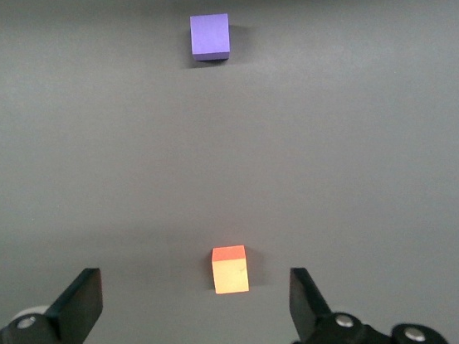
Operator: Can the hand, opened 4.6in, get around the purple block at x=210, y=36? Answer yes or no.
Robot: yes
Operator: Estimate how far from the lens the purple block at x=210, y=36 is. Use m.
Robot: 0.522
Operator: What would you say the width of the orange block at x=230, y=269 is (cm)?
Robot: 6.2
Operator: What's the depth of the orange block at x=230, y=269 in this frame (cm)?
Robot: 57.1
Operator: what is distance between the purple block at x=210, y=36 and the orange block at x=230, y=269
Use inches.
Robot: 15.8
